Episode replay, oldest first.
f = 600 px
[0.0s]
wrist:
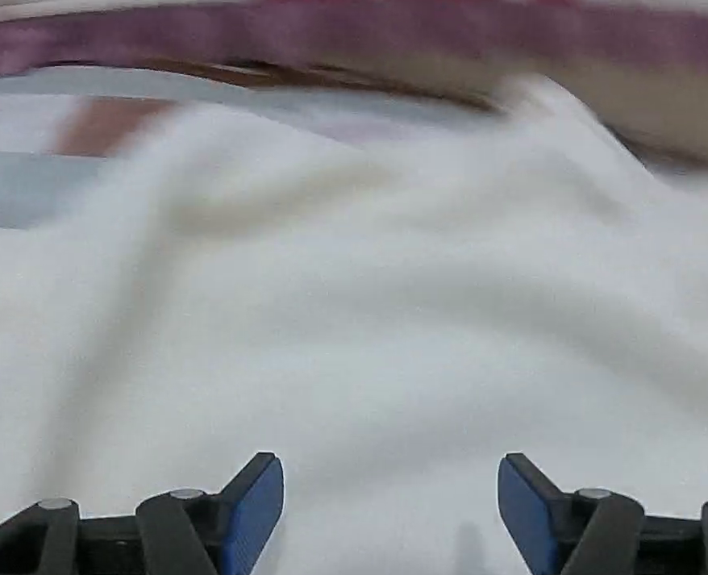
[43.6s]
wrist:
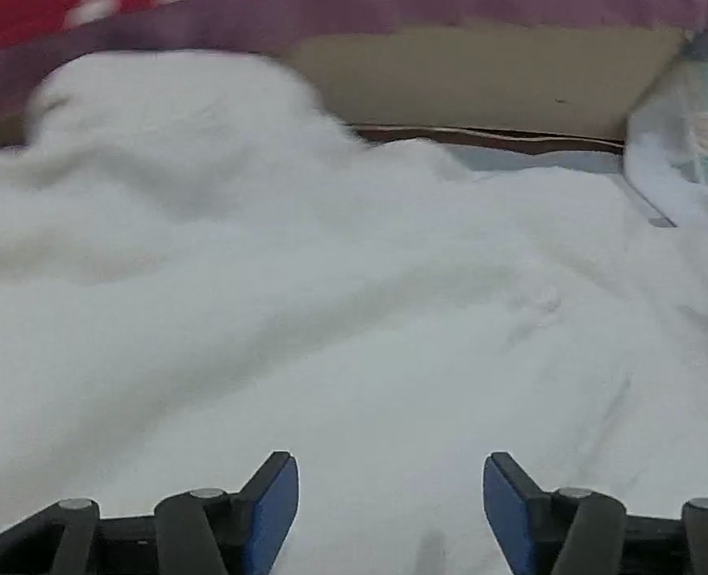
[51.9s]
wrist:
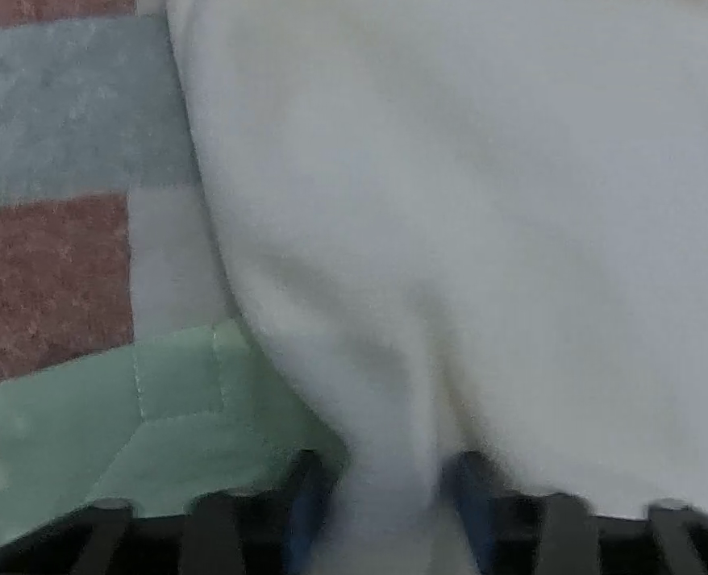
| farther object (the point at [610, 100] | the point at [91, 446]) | the point at [610, 100] |
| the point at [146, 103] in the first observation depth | 0.38 metres |
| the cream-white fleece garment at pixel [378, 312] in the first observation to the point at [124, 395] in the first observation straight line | 0.11 metres |
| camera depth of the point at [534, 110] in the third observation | 0.19 metres |
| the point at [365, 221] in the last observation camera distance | 0.16 metres |
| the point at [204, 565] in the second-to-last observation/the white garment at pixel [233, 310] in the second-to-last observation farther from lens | the white garment at pixel [233, 310] in the second-to-last observation |
